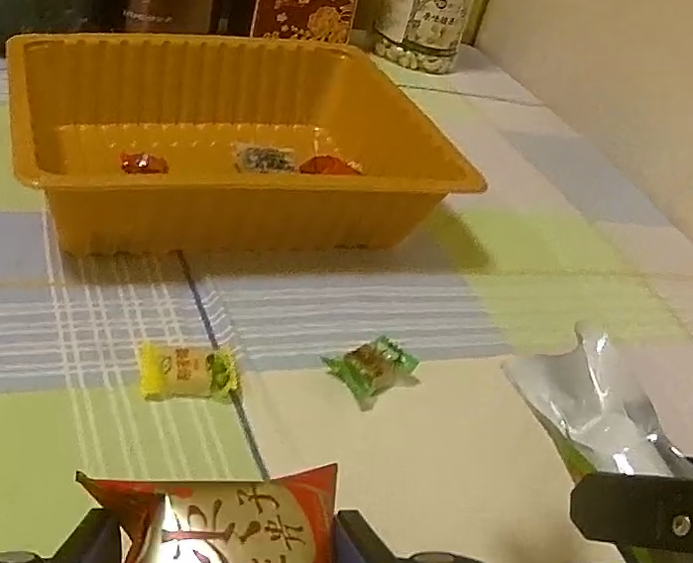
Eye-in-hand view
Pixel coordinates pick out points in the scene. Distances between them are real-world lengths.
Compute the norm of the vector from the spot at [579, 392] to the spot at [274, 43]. In the real scene, the spot at [579, 392] and the spot at [274, 43] are separated by 16.1 inches, point to point.
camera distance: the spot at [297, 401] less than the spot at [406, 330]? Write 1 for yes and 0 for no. 1
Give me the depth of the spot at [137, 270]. Looking through the camera, the spot at [137, 270] is about 15.5 inches away.
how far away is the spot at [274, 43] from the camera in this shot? From the viewpoint of this photo, the spot at [274, 43] is 21.3 inches away.
